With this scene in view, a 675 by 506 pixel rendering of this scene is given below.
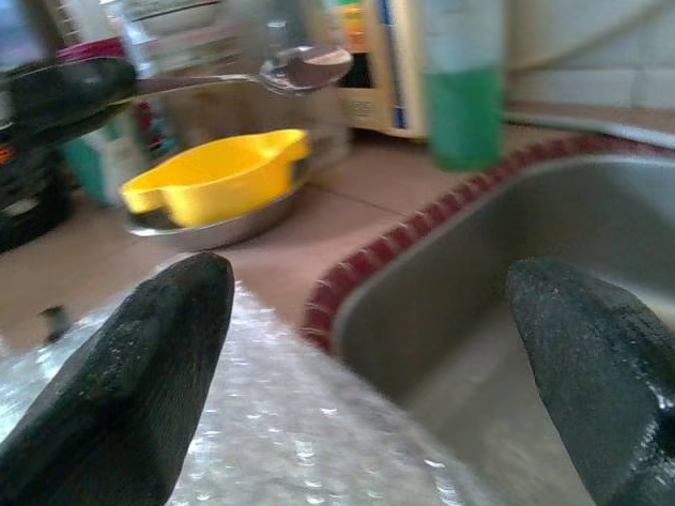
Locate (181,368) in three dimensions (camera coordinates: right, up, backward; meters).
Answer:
(-0.026, -0.019, -0.071)

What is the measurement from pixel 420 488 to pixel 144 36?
448 mm

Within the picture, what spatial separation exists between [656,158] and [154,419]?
0.39 m

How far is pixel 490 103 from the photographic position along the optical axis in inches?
12.70

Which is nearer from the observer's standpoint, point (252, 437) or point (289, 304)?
point (252, 437)

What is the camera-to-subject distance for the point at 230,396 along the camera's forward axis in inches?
6.79

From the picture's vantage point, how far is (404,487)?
0.12 m

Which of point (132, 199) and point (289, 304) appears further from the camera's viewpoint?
point (132, 199)

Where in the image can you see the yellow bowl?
(215,175)

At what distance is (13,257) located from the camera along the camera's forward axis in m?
0.43

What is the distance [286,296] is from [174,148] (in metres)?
0.27

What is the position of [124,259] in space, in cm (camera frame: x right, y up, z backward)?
(-18.1, -0.5, -36.5)

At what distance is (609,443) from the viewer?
6.7 cm

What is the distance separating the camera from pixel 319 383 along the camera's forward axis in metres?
0.17

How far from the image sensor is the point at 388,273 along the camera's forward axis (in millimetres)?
278

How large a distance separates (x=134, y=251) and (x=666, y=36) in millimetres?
484

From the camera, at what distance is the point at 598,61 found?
1.309 ft

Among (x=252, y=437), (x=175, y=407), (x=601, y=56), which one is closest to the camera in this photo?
(x=175, y=407)
